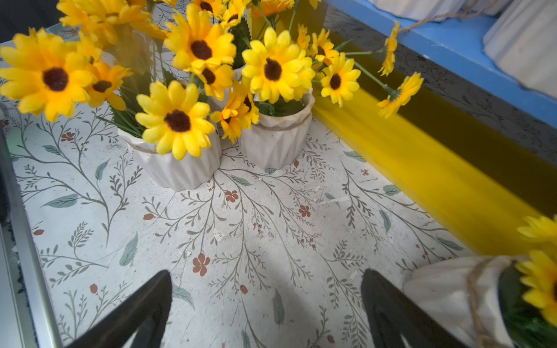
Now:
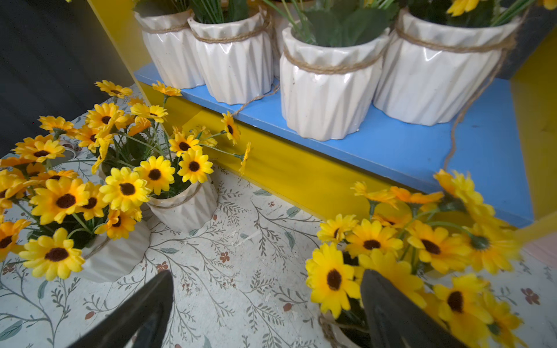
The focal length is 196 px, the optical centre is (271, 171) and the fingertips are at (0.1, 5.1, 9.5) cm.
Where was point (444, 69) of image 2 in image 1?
out of view
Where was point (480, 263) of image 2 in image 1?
out of view
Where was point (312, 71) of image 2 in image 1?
out of view
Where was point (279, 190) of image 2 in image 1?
[380, 160]
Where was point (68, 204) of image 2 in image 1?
[205, 55]
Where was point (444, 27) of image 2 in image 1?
out of view
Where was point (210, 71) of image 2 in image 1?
out of view
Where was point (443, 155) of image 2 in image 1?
out of view
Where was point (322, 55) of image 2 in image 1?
out of view
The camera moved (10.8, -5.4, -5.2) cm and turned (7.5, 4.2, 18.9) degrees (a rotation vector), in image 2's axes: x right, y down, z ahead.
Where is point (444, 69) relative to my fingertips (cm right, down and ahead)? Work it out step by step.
In image 1: out of view, so can't triangulate
Depth ≈ 16.5 cm
Right of the camera ≈ 14.7 cm
Down from the camera ≈ -8.0 cm
Offset = (right, down, depth) - fingertips = (14.7, -8.0, 16.5) - (0.1, 5.1, 9.5) = (14.6, -13.1, 7.0) cm
Between the fingers? no
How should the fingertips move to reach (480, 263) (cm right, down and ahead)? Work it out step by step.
In image 1: out of view, so can't triangulate
Depth ≈ 11.9 cm
Right of the camera ≈ 12.8 cm
Down from the camera ≈ 5.3 cm
Offset = (right, down, depth) - fingertips = (12.8, 5.3, 11.9) - (0.1, 5.1, 9.5) = (12.7, 0.2, 2.4) cm
Between the fingers? no
